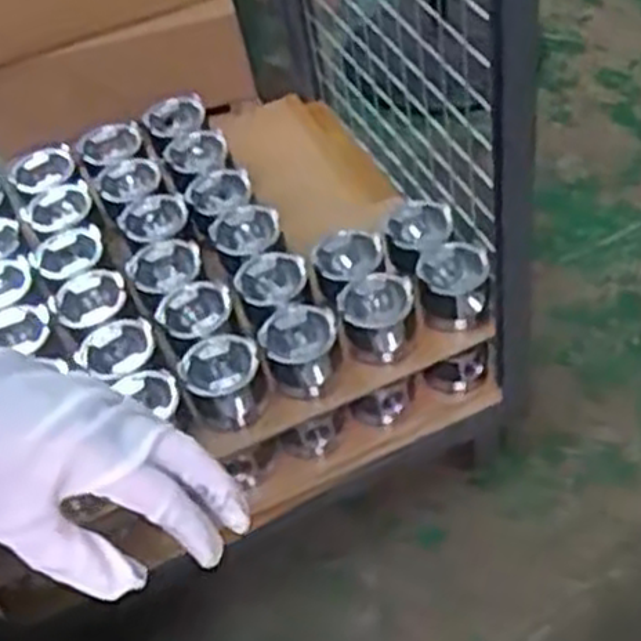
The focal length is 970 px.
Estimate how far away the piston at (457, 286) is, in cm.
135.9
